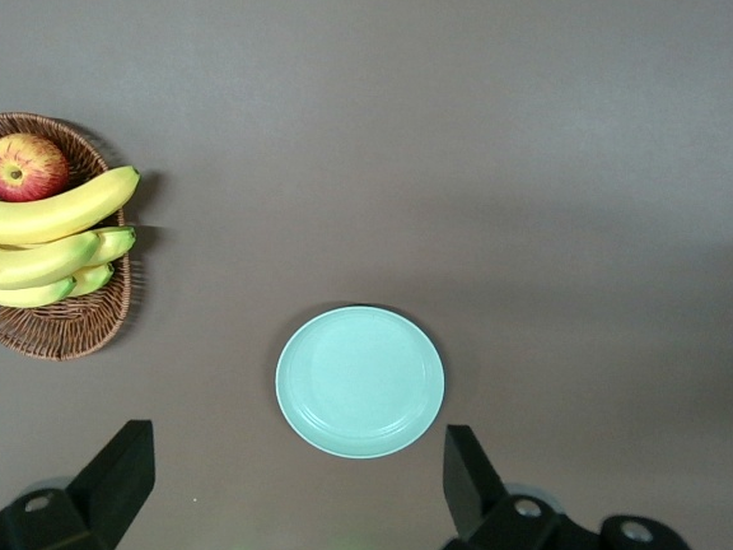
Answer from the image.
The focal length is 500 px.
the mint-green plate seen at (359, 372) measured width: 8 in.
